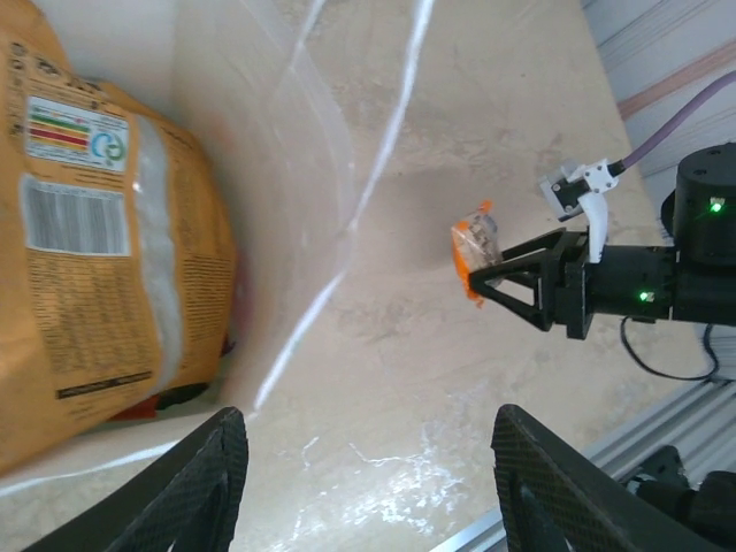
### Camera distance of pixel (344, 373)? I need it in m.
0.424

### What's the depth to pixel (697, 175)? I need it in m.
0.282

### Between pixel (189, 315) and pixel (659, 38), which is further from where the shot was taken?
pixel (659, 38)

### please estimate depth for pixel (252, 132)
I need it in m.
0.226

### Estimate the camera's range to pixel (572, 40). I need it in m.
0.679

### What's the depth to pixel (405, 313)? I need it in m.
0.465

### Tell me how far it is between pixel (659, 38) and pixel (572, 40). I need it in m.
0.138

